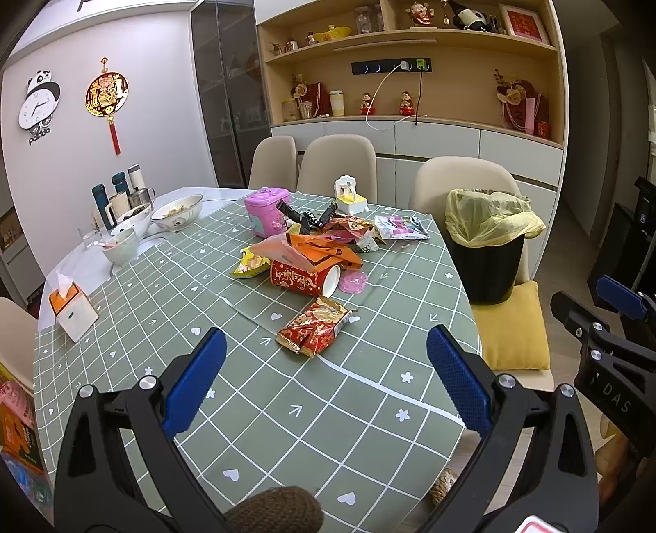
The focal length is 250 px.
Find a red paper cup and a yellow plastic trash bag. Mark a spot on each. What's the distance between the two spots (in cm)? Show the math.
Red paper cup: pixel (315, 283), depth ~ 34.2 cm
Yellow plastic trash bag: pixel (481, 219), depth ~ 46.8 cm
Offset in the image plane ~ 37.5 cm
Depth offset = 46.8 - 34.2 = 12.6 cm
Distance = sqrt(offset in the image plane**2 + depth offset**2) = sqrt(37.5**2 + 12.6**2) = 39.6 cm
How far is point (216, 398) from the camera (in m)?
0.24
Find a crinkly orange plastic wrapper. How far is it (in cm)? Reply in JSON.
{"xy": [313, 330], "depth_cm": 28.4}
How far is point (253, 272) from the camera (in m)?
0.41
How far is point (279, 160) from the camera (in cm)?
141.9
